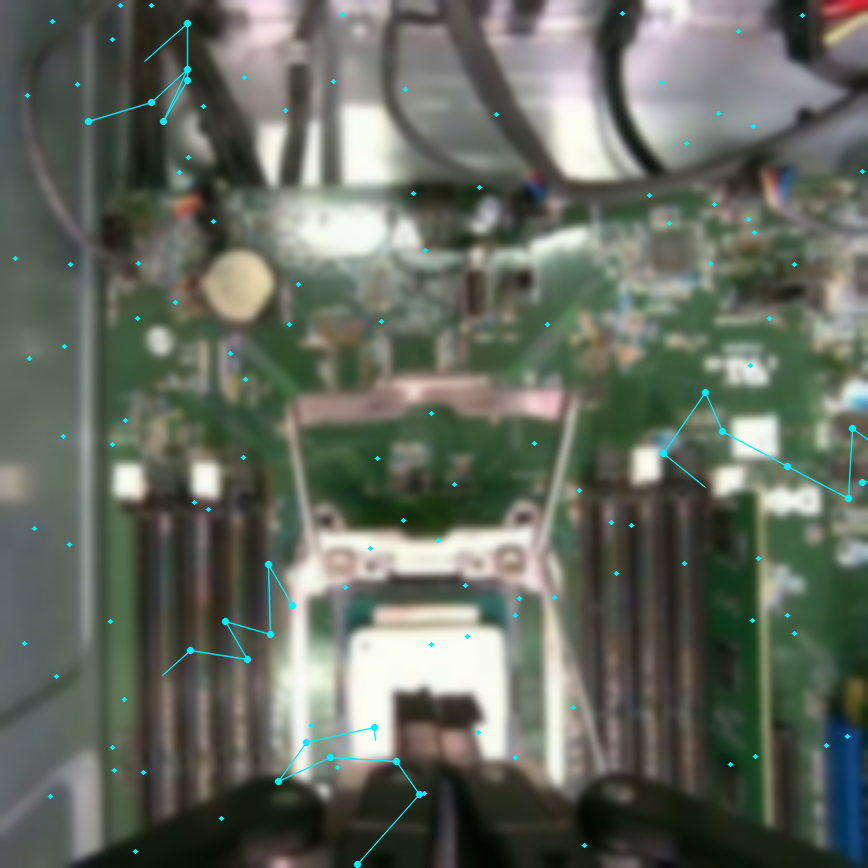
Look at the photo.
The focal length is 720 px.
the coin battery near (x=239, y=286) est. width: 0.9 inches
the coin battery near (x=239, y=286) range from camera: 7.9 inches
